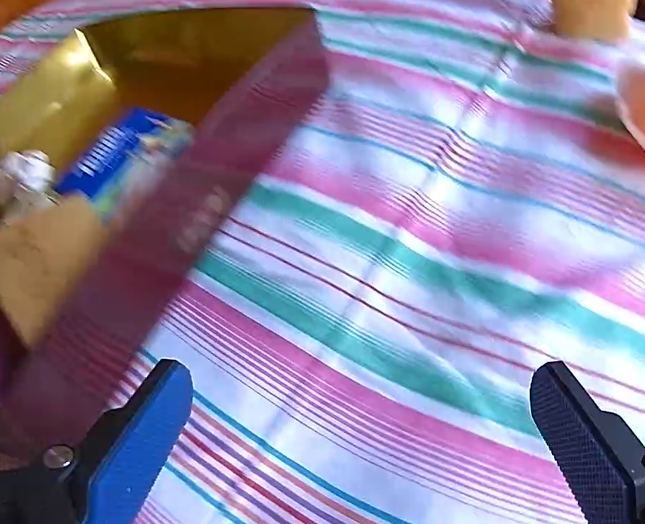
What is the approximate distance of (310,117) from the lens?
0.246 meters

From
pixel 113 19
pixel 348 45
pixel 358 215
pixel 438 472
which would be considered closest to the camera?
pixel 438 472

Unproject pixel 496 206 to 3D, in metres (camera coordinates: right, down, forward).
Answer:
(0.080, -0.025, 0.192)

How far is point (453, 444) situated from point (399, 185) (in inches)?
4.77

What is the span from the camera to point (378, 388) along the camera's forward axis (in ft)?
0.521

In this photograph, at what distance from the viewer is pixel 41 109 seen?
33.3 centimetres

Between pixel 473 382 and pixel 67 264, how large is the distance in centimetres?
16.5

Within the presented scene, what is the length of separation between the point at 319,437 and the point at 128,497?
0.287 feet

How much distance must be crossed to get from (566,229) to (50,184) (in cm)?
31.6

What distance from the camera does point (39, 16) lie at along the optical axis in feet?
1.919

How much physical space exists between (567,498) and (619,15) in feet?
0.998

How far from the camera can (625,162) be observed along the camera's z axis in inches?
7.56

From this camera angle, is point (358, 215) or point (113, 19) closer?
point (358, 215)

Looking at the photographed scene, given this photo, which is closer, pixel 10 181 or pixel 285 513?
pixel 285 513

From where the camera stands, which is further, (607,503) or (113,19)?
(113,19)

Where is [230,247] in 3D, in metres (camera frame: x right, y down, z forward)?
(-0.043, -0.007, 0.207)

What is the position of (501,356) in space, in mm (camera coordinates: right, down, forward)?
(67, 36, 155)

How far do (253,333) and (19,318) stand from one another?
0.096 meters

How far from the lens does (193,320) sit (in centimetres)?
18.9

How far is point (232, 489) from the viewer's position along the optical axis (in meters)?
0.146

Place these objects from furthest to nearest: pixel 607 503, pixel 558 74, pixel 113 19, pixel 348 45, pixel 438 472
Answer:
pixel 113 19 → pixel 348 45 → pixel 558 74 → pixel 438 472 → pixel 607 503

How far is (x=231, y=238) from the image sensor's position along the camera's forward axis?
21.0 cm

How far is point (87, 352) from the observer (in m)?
0.150
